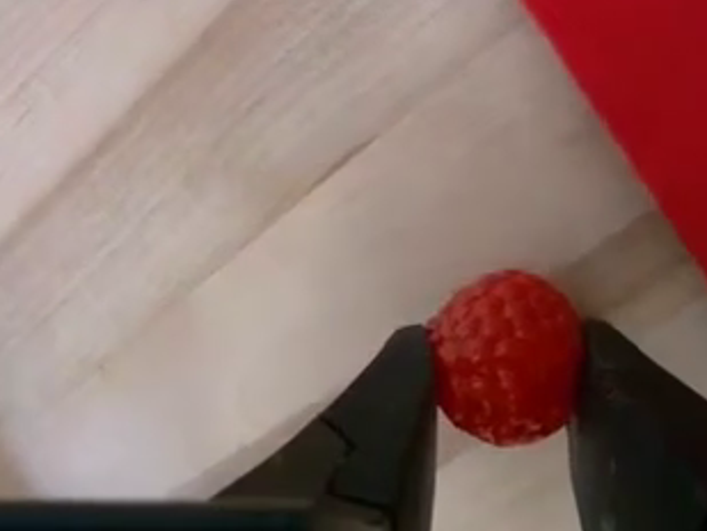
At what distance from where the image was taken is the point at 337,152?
0.107 metres

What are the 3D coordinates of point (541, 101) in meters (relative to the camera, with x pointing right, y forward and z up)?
(0.025, 0.097, 0.022)

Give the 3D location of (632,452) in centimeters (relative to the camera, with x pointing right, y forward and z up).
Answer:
(2.8, 7.3, -1.9)

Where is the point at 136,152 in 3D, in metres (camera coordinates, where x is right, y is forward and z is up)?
(-0.033, 0.118, 0.018)

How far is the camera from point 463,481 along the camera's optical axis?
0.360 feet

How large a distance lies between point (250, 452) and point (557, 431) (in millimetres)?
50

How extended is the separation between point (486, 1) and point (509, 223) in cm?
3.0

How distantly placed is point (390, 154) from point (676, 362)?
0.160 ft

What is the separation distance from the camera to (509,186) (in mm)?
100

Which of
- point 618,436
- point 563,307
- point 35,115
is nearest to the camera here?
point 618,436

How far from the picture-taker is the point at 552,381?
0.092 metres

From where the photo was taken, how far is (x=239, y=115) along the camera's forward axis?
11.1 cm

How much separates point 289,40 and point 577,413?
0.065m

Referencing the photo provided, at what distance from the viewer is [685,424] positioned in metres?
0.071

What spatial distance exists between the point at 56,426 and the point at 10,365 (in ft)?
0.043

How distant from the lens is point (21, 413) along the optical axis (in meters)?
0.133

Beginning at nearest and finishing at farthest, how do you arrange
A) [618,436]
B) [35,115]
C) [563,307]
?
[618,436], [563,307], [35,115]

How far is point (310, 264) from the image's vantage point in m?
0.112

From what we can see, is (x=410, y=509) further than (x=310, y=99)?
No

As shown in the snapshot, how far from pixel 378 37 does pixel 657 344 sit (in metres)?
0.057

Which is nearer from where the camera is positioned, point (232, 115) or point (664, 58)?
point (664, 58)

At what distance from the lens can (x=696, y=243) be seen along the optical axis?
9.3cm
